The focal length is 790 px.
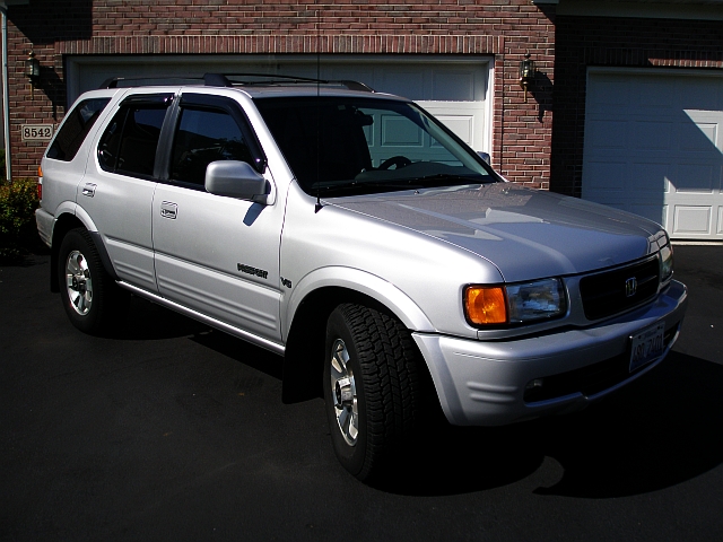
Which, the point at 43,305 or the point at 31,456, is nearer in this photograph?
the point at 31,456

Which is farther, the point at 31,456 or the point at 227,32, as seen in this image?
the point at 227,32

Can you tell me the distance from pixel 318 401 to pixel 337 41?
260 inches

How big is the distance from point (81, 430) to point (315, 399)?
1.37m

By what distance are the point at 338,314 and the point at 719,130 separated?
9.27 metres

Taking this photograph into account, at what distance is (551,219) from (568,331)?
0.74 meters

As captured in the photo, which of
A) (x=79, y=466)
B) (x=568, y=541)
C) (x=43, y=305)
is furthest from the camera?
(x=43, y=305)

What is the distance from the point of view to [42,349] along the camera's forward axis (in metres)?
5.82

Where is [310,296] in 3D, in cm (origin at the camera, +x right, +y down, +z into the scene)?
(-26, 13, 392)

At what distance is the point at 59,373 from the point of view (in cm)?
529

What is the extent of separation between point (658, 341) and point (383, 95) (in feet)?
8.16

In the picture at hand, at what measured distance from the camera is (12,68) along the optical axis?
10625mm

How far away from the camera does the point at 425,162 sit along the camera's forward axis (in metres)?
4.89

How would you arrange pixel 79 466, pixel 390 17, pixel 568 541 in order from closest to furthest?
pixel 568 541 < pixel 79 466 < pixel 390 17

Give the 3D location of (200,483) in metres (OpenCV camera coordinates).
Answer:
(-0.76, 1.01, 3.71)

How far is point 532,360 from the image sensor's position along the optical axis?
3.19 metres

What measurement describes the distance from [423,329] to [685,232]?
9107 millimetres

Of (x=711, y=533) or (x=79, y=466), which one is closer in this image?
(x=711, y=533)

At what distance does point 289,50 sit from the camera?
10.3 meters

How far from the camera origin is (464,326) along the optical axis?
322 centimetres

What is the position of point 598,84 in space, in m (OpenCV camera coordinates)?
(3.31, -2.61, 10.97)

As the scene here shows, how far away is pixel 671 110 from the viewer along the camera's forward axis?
435 inches

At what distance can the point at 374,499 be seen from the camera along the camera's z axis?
3564 millimetres
